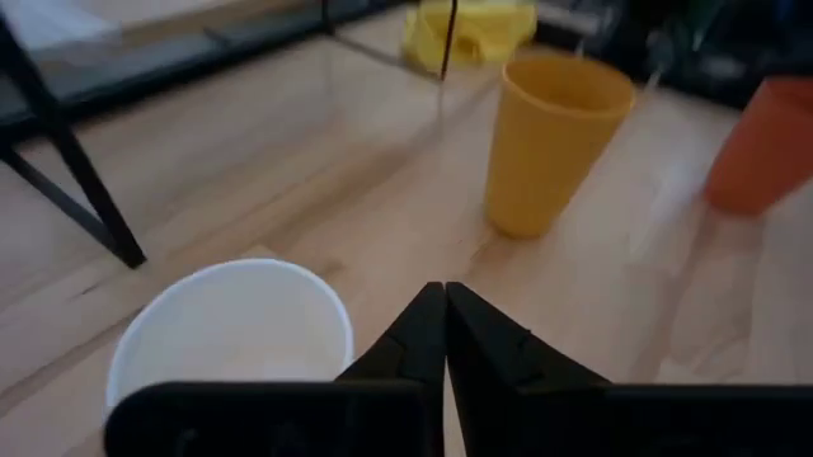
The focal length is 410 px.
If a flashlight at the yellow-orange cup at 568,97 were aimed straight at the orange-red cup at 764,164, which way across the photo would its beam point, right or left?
Right

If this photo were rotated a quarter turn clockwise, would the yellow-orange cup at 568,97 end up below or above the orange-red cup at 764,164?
Above

